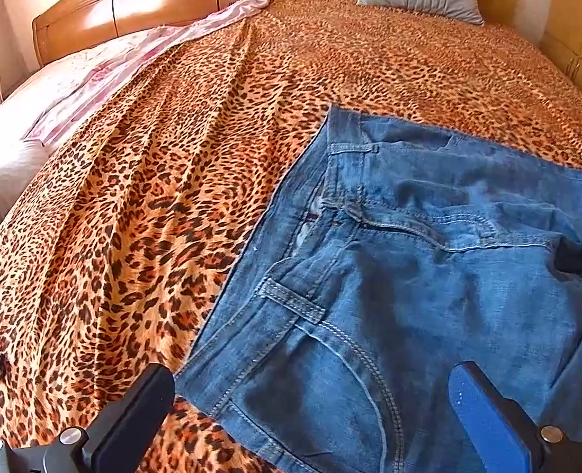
Checking: how far is pixel x=184, y=220 from my camera right now? No need to be exact.
Answer:
It's 32 cm away.
How far does the camera sit from the leopard-print bed at x=169, y=188? No need to be exact.
Answer:
Approximately 35 cm.
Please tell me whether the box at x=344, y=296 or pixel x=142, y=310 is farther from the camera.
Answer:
I can't find the box in this picture.
